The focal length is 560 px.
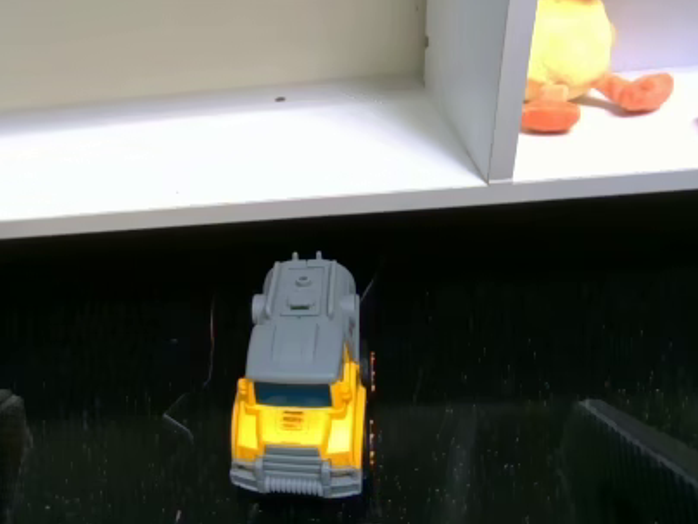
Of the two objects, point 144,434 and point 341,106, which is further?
point 341,106

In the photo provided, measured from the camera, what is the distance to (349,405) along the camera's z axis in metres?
0.243

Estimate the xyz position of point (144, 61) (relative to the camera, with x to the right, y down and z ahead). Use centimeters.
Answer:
(-16.7, -16.4, 43.7)

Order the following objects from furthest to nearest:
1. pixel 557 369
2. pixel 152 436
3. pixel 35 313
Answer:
pixel 35 313
pixel 557 369
pixel 152 436

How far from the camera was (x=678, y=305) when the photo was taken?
37.8 cm

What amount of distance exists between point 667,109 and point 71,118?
41.3cm

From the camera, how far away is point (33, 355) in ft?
1.107

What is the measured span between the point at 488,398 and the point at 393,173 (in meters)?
0.132

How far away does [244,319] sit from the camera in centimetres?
36.9

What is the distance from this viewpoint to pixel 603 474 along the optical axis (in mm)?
92

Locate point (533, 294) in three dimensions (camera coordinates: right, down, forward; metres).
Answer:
(0.118, 0.022, 0.390)

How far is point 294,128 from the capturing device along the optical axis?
38.1cm

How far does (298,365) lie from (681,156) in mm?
227

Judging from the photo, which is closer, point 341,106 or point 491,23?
point 491,23

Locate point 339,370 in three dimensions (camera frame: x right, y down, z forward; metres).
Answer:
(-0.005, 0.046, 0.238)

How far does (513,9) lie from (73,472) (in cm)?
30.8

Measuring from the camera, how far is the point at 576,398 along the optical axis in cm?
31.3

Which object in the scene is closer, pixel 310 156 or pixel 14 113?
pixel 310 156

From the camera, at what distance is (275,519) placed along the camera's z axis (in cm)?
25.0

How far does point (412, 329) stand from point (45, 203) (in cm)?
23.4

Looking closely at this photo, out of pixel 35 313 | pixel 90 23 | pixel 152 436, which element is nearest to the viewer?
pixel 152 436

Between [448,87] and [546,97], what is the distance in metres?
0.062

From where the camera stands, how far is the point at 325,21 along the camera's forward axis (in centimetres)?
43.8
